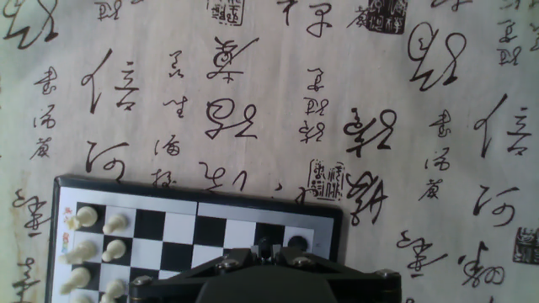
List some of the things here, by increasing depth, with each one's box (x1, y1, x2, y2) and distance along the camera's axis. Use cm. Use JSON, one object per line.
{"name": "white chess piece", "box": [67, 206, 98, 230], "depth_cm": 28.2}
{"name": "white chess piece", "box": [58, 241, 96, 264], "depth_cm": 28.4}
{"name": "white chess piece", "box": [102, 239, 126, 262], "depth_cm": 28.5}
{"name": "white chess piece", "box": [103, 214, 128, 234], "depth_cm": 28.5}
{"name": "white chess piece", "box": [60, 267, 91, 295], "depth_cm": 28.5}
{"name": "black chess piece", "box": [287, 236, 308, 252], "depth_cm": 28.9}
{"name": "black and white chessboard", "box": [46, 177, 342, 303], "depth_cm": 29.0}

